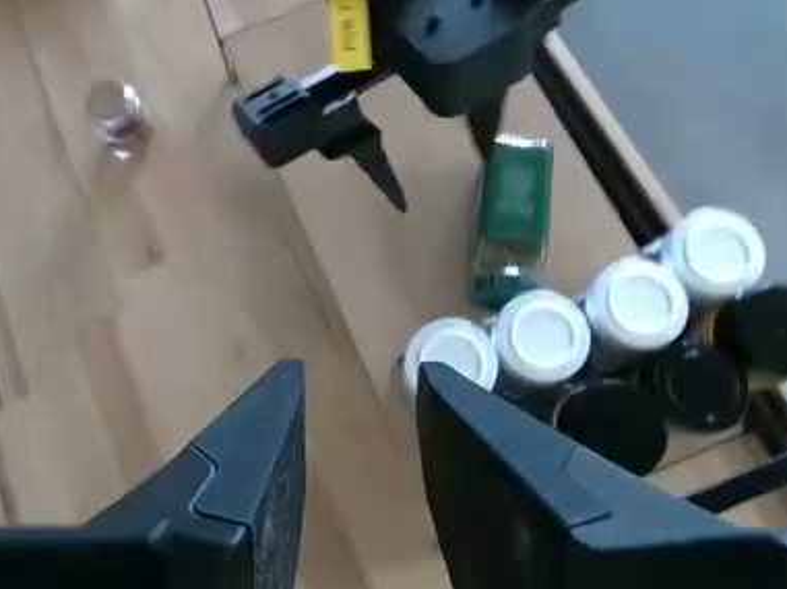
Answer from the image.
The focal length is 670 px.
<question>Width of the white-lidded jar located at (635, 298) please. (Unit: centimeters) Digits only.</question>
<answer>4.8</answer>
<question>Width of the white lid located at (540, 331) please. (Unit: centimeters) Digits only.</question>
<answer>4.7</answer>
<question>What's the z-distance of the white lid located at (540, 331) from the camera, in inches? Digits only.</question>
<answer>12.7</answer>
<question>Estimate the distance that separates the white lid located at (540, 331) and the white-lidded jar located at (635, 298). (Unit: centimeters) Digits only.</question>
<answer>4.9</answer>
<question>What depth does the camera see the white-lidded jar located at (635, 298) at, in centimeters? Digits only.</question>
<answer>32.4</answer>
